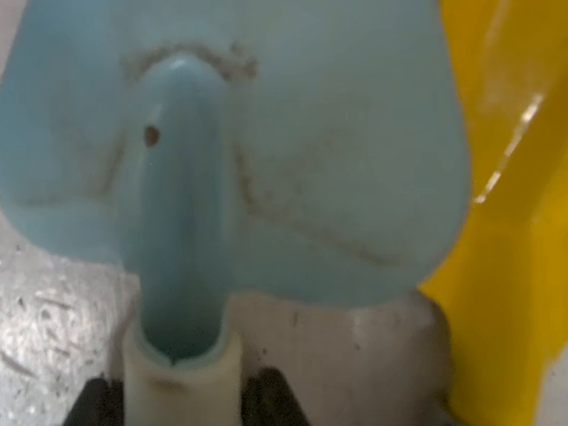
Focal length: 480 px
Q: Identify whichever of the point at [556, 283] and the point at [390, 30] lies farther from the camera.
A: point at [556, 283]
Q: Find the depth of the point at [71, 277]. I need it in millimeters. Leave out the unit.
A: 94
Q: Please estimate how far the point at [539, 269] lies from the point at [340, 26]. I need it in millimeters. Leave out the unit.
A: 56
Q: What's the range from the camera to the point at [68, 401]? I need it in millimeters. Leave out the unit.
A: 102
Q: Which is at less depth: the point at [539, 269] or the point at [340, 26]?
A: point at [340, 26]
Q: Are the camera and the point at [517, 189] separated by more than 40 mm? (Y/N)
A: Y
